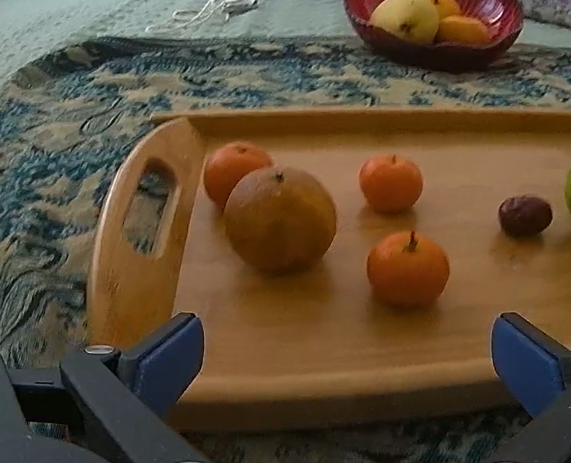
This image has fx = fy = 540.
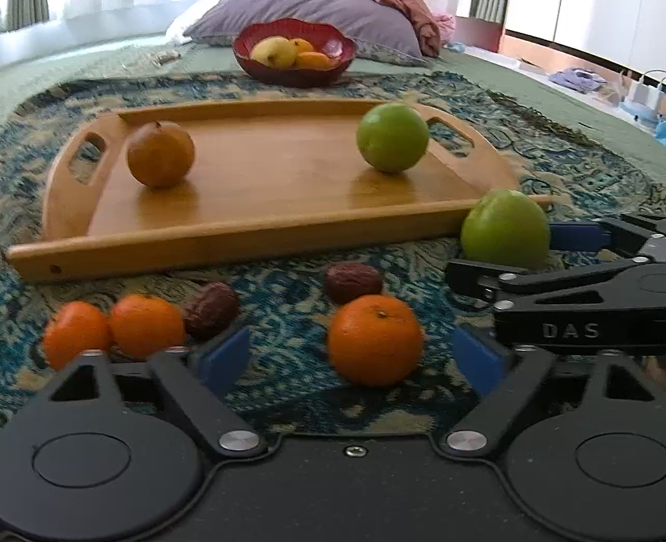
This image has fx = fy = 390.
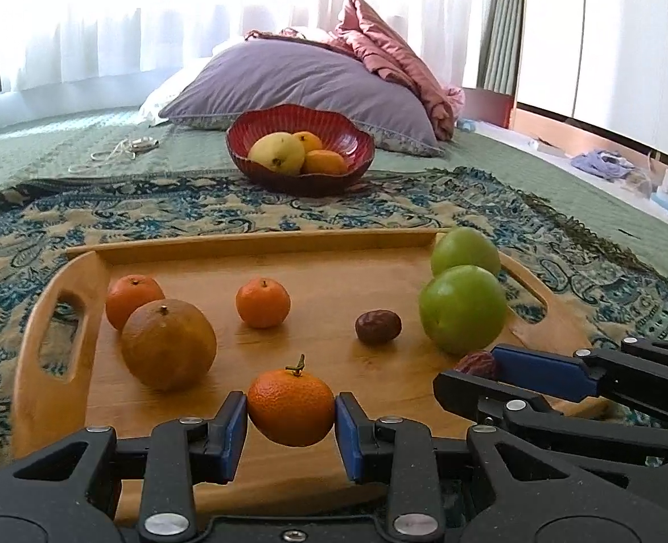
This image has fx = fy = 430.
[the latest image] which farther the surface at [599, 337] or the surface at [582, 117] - the surface at [582, 117]
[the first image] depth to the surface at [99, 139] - 39.7 centimeters
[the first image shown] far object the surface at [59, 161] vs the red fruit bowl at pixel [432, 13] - the red fruit bowl at pixel [432, 13]
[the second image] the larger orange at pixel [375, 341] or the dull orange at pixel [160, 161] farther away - the dull orange
